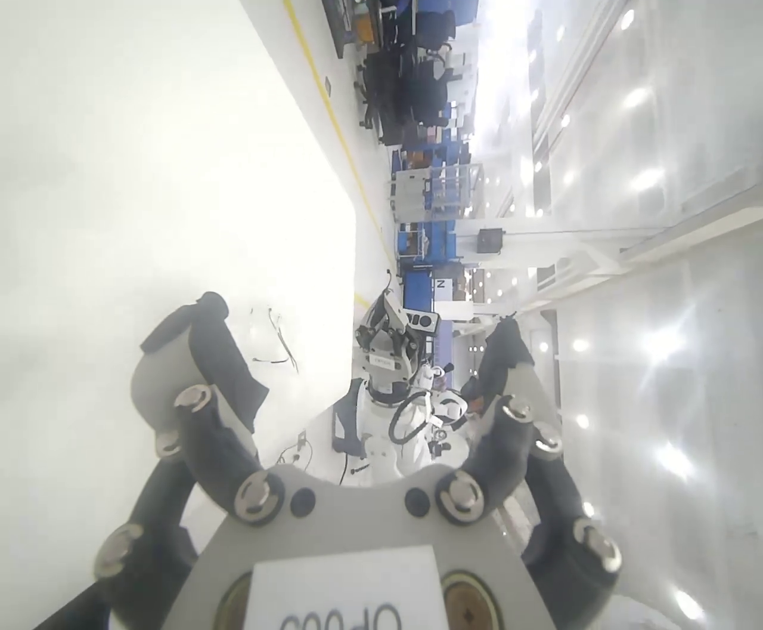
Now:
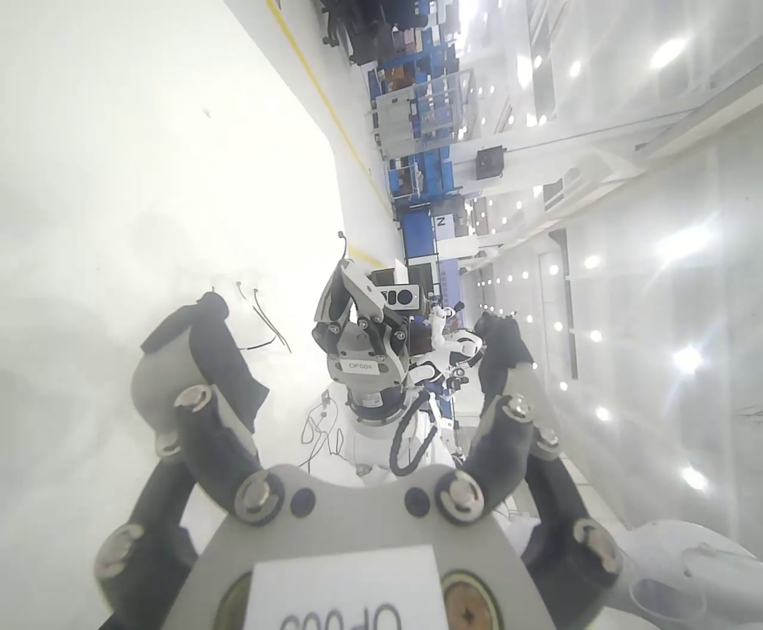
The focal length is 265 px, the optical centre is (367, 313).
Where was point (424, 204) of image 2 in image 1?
[427, 266]
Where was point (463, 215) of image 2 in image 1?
[462, 281]
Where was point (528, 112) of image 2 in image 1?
[527, 204]
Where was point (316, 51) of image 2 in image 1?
[352, 129]
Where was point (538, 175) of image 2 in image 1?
[533, 258]
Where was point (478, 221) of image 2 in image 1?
[475, 289]
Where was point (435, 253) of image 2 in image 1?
[432, 311]
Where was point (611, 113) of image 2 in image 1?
[598, 218]
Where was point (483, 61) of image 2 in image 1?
[491, 158]
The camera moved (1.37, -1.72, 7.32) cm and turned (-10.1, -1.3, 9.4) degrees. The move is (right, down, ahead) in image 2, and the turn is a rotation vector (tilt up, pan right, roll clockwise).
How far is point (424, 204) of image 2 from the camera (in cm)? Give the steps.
Match in image 1: (427, 266)
Lens distortion: small
Corrected for the turn = (427, 266) rotated by (10.1, 1.3, -9.4) degrees = (424, 205)
Parallax in y = 205 - 204 = 1 px, too small to triangulate
Estimated depth ≈ 547.2 cm
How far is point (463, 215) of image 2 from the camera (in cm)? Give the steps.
Match in image 1: (462, 281)
Lens distortion: small
Corrected for the turn = (462, 281) rotated by (10.1, 1.3, -9.4) degrees = (462, 215)
Parallax in x = 462 - 463 = -1 px, too small to triangulate
Estimated depth ≈ 605.3 cm
